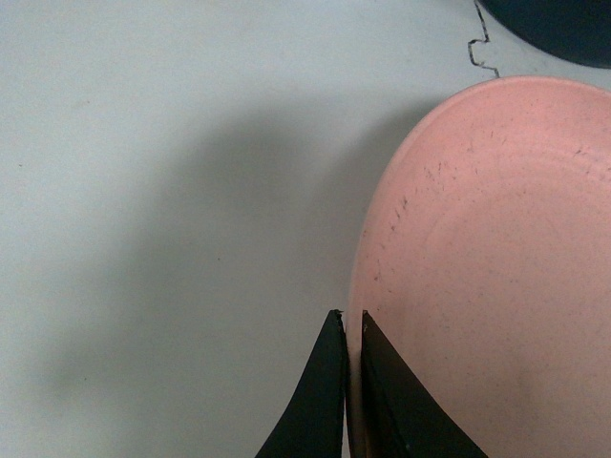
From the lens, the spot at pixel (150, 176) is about 17 centimeters away.
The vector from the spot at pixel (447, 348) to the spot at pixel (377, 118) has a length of 12 centimeters.
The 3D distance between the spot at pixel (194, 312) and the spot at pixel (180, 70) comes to 12 centimeters.
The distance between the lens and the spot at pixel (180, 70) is 19 centimeters.
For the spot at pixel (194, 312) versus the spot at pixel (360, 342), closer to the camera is the spot at pixel (360, 342).
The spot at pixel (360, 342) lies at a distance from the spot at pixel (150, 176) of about 13 centimeters.
